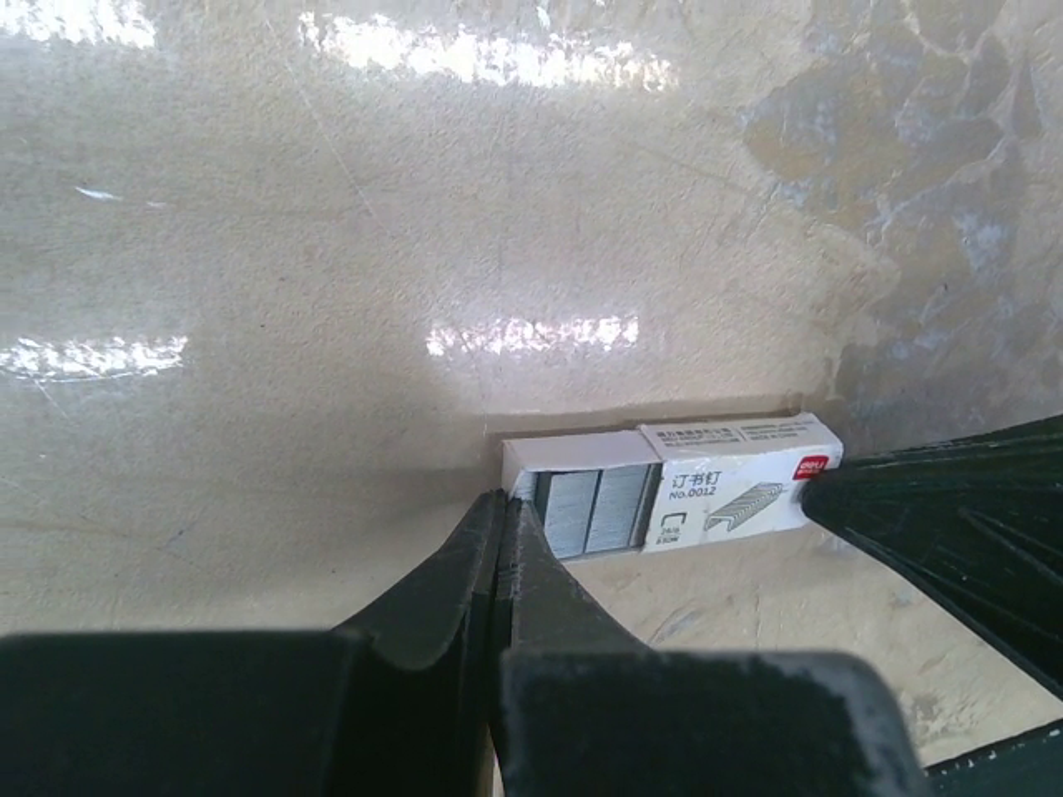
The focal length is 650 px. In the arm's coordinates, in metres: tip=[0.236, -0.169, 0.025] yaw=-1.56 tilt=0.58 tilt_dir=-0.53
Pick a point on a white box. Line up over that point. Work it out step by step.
White box: at (733, 474)
Going straight down, the gripper lands at: (488, 481)
Gap right in the image ≈ 0.058 m
Gap up in the image ≈ 0.002 m
Image right, in the arm's axes = (cos(yaw), sin(yaw)) = (cos(-1.56), sin(-1.56)) = (0.011, -1.000)
Image up, in the arm's axes = (-sin(yaw), cos(yaw)) = (1.000, 0.011)
Move = gap right × image right + gap up × image up = 0.058 × (0.011, -1.000) + 0.002 × (1.000, 0.011) = (0.003, -0.058) m
Goal = tip + move = (0.236, -0.169) + (0.003, -0.058) = (0.239, -0.227) m
Distance to move = √(0.003² + (-0.058)²) = 0.058 m
Lined up before moving (within 0.02 m)? 0.058 ≥ 0.02, so no
